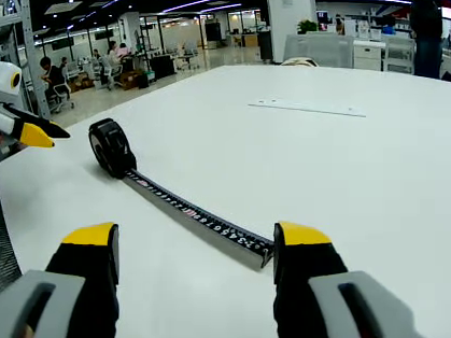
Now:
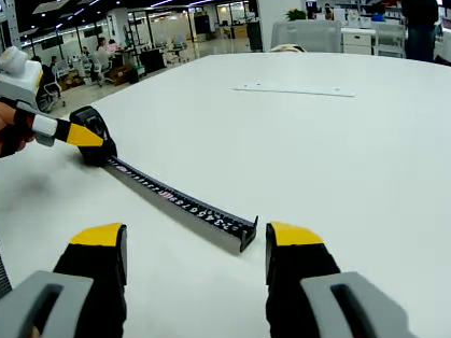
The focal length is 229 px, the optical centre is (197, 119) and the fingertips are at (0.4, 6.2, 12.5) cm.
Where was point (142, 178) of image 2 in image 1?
[164, 194]
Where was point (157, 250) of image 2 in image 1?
[177, 264]
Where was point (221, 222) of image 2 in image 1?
[243, 240]
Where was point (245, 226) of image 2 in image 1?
[266, 245]
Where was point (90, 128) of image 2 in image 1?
[112, 141]
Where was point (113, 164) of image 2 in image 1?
[134, 177]
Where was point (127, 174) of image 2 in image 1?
[149, 189]
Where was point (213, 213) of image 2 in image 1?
[236, 232]
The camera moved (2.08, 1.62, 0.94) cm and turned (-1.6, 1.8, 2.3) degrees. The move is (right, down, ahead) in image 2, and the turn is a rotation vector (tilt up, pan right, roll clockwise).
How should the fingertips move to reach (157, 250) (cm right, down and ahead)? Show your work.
Same point in image 1: (177, 264)
Lens distortion: too large to triangulate
Depth by eye ≈ 17.7 cm
Right of the camera ≈ -3.5 cm
Down from the camera ≈ 11.6 cm
Offset = (right, down, depth) − fingertips = (-3.5, 11.6, 17.7) − (0.4, 6.2, 12.5) = (-3.9, 5.4, 5.2) cm
Between the fingers? no
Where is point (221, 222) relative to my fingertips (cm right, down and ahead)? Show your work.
Same point in image 1: (243, 240)
Lens distortion: too large to triangulate
Depth by eye ≈ 18.2 cm
Right of the camera ≈ 2.0 cm
Down from the camera ≈ 8.9 cm
Offset = (right, down, depth) − fingertips = (2.0, 8.9, 18.2) − (0.4, 6.2, 12.5) = (1.6, 2.7, 5.7) cm
Between the fingers? no
